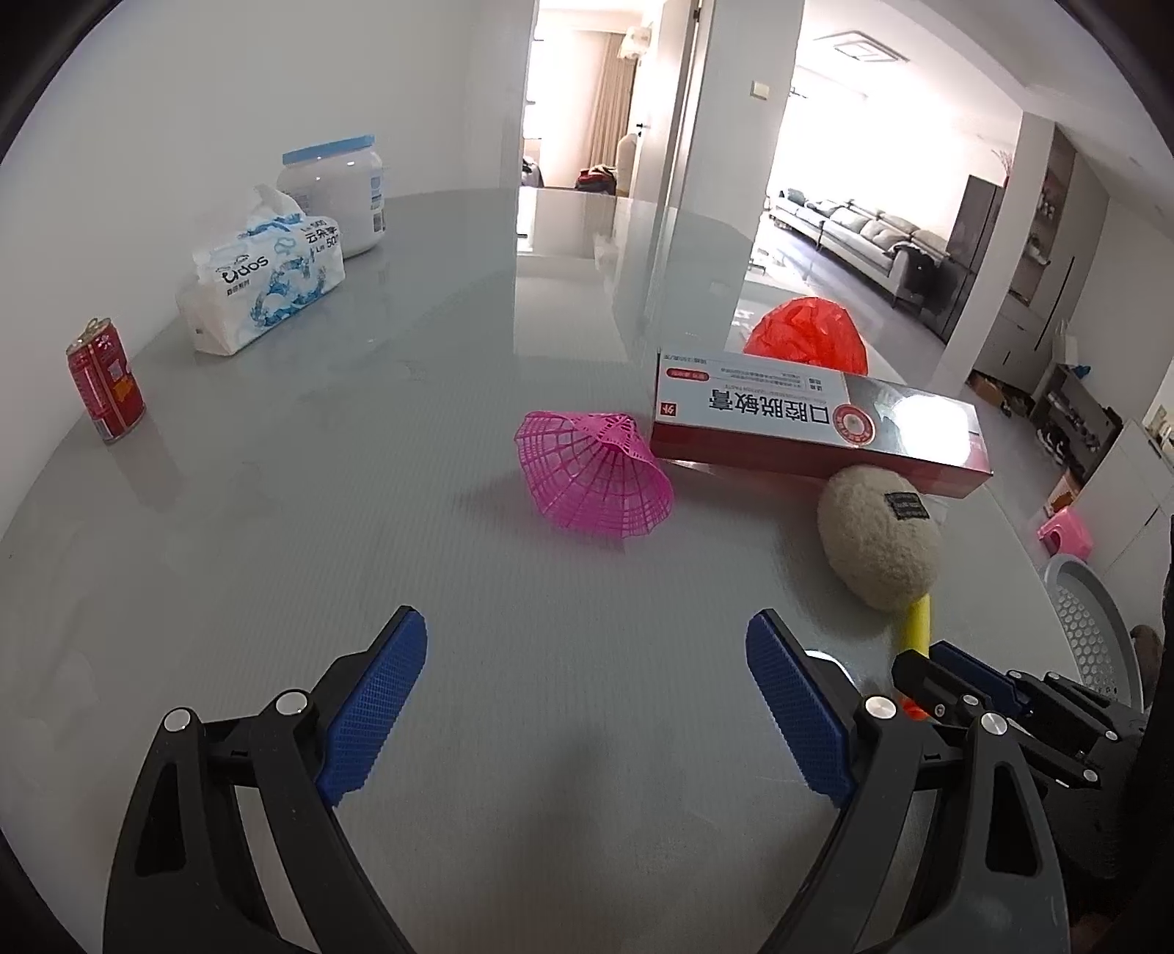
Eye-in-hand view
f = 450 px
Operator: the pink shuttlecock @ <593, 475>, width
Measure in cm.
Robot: about 6.3 centimeters
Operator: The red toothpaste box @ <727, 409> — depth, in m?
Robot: about 0.209 meters
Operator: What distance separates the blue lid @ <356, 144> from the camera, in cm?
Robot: about 36.8 centimeters
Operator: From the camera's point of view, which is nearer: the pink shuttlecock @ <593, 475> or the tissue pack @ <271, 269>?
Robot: the pink shuttlecock
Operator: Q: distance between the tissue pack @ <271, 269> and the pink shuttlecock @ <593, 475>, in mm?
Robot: about 338 millimeters
